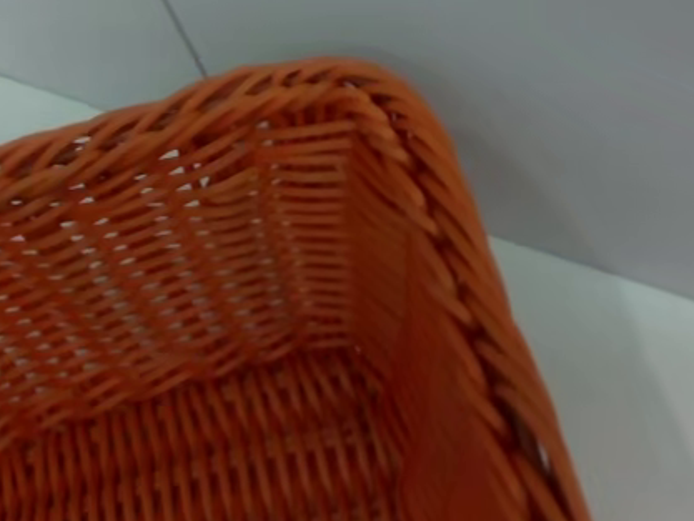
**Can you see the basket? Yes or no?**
yes

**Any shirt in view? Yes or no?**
no

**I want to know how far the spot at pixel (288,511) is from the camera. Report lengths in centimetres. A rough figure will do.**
It's 31 cm away.

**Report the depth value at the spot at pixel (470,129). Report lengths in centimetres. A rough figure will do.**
28 cm, roughly.

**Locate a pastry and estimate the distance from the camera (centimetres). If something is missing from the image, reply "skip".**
skip

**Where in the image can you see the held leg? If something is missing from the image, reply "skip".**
skip

